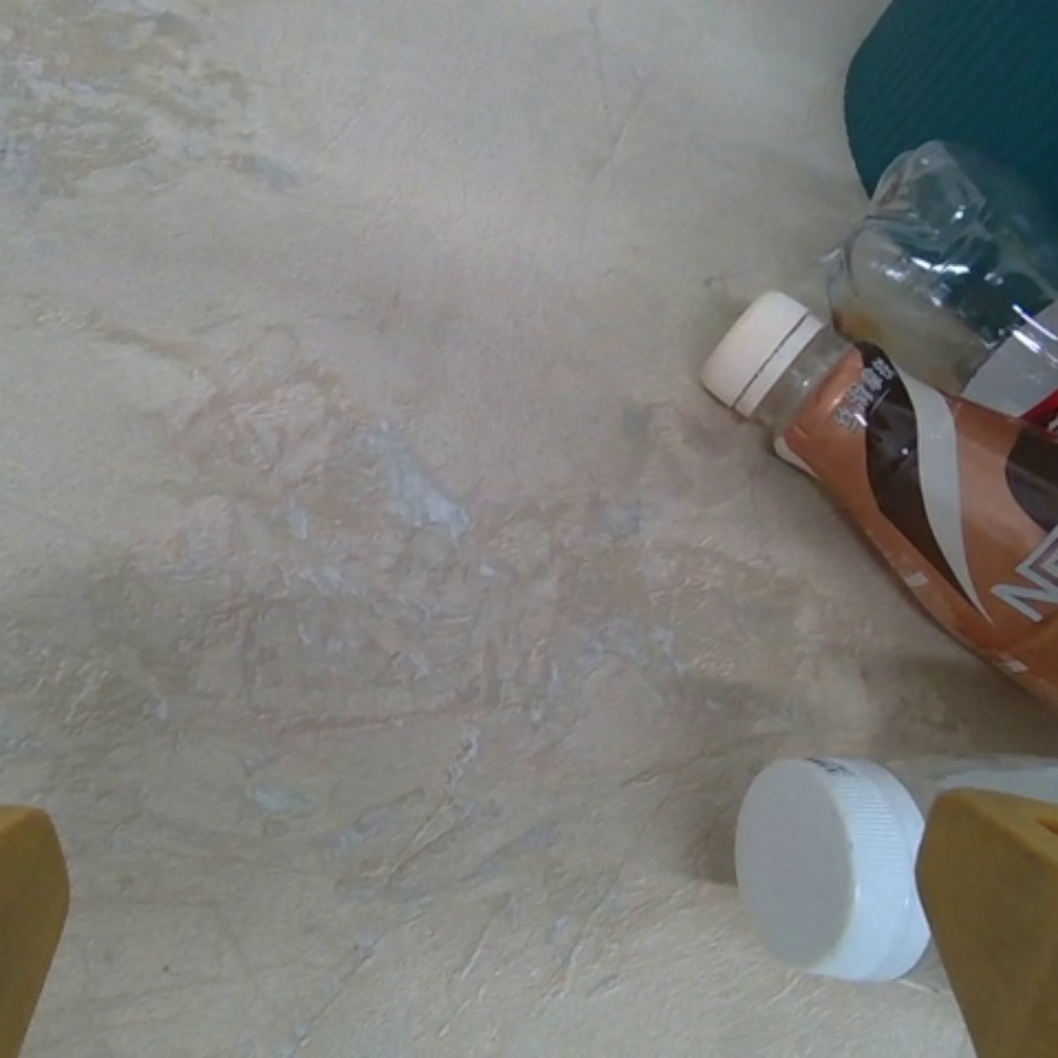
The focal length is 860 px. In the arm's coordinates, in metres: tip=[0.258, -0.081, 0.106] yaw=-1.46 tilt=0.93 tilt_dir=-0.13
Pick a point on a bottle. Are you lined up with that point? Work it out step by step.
Bottle: at (1045, 556)
Where the gripper would land if lowered vertically: (341, 874)
Gap right in the picture ≈ 0.150 m
Gap up in the picture ≈ 0.069 m
Picture right, in the arm's axes = (cos(yaw), sin(yaw)) = (cos(-1.46), sin(-1.46)) = (0.111, -0.994)
Picture up, in the arm's axes = (-sin(yaw), cos(yaw)) = (0.994, 0.111)
Move = gap right × picture right + gap up × picture up = 0.150 × (0.111, -0.994) + 0.069 × (0.994, 0.111) = (0.085, -0.141) m
Target = tip + move = (0.258, -0.081) + (0.085, -0.141) = (0.343, -0.222) m
Length of the move = √(0.085² + (-0.141)²) = 0.165 m
Lined up (within 0.02 m)? 0.165 ≥ 0.02, so no
